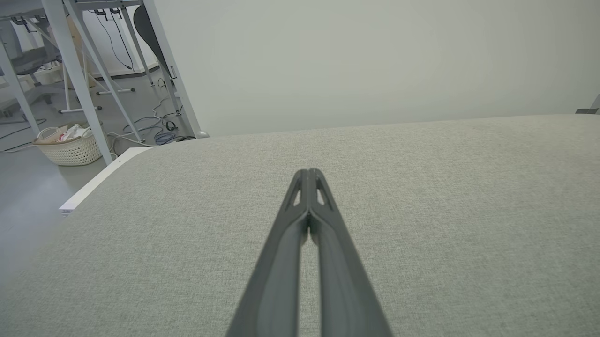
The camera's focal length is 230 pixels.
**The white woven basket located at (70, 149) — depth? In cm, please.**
114.0 cm.

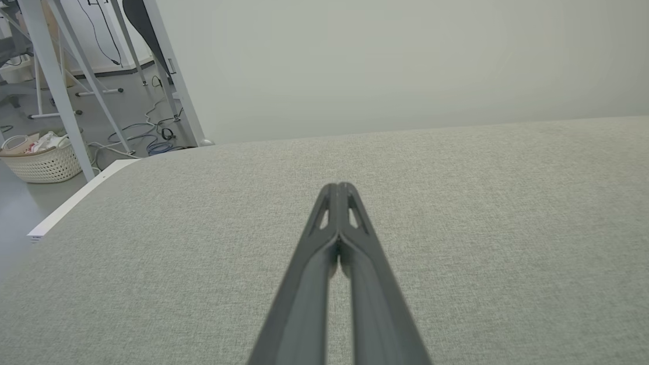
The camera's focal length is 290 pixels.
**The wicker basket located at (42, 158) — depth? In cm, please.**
115.4 cm.

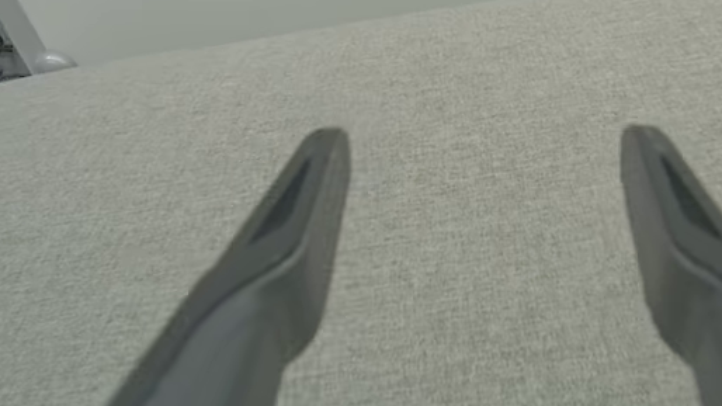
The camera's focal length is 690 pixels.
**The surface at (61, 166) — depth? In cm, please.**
31.7 cm.

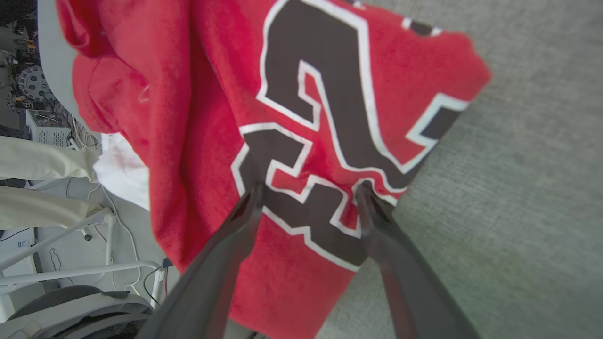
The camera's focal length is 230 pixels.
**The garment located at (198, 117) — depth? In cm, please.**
11.8 cm.

